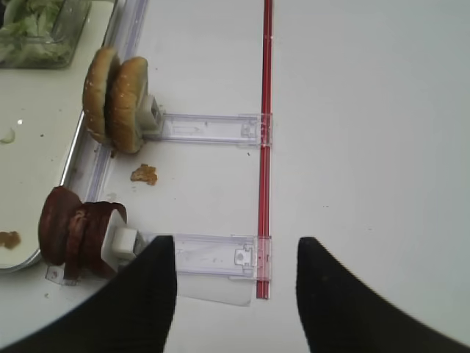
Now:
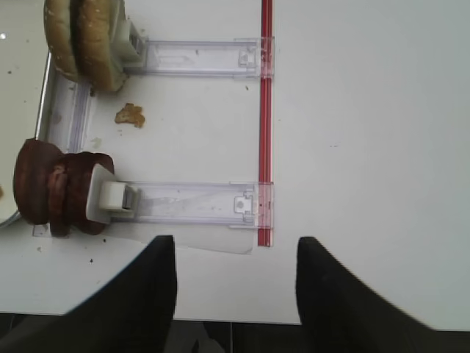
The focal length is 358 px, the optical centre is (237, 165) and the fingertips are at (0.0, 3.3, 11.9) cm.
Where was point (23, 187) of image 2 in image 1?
[48, 227]
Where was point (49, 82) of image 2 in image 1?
[77, 141]
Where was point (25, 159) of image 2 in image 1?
[51, 203]
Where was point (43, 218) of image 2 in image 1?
[60, 259]
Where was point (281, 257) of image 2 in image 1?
[279, 309]
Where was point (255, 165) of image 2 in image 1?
[254, 221]
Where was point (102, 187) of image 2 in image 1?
[116, 232]
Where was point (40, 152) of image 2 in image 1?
[64, 199]
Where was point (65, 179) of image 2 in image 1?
[85, 222]
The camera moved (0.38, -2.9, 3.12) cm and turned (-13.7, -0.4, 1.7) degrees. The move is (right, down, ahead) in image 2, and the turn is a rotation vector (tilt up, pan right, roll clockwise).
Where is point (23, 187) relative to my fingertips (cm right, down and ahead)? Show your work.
Match in image 1: (48, 227)
Lens distortion: small
Corrected for the turn = (48, 227) rotated by (13.7, 0.4, -1.7) degrees = (54, 146)
Parallax in y = 146 - 187 = -41 px
Pixels from centre = 146 - 165 = -19 px
Depth = (focal length * move down - pixels from centre * move ahead) / parallax = (358 * (-2.9) - (-19) * 3.12) / (-41) = (-1038.2 - (-59.28)) / (-41) = -978.92 / (-41) = 23.9 cm
Right of the camera ~ -14.1 cm
Down from the camera ~ 1.4 cm
From the fingertips = (right, down, depth) - fingertips = (-14.1, 1.4, 23.9) - (0.0, 3.3, 11.9) = (-14.1, -1.9, 12.0) cm
Between the fingers? no
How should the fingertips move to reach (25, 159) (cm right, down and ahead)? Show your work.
Match in image 1: (51, 203)
Lens distortion: small
Corrected for the turn = (51, 203) rotated by (13.7, 0.4, -1.7) degrees = (54, 122)
Parallax in y = 122 - 159 = -37 px
Pixels from centre = 122 - 165 = -43 px
Depth = (focal length * move down - pixels from centre * move ahead) / parallax = (358 * (-2.9) - (-43) * 3.12) / (-37) = (-1038.2 - (-134.16)) / (-37) = -904.04 / (-37) = 24.4 cm
Right of the camera ~ -14.2 cm
Down from the camera ~ -0.4 cm
From the fingertips = (right, down, depth) - fingertips = (-14.2, -0.4, 24.4) - (0.0, 3.3, 11.9) = (-14.2, -3.7, 12.5) cm
Between the fingers? no
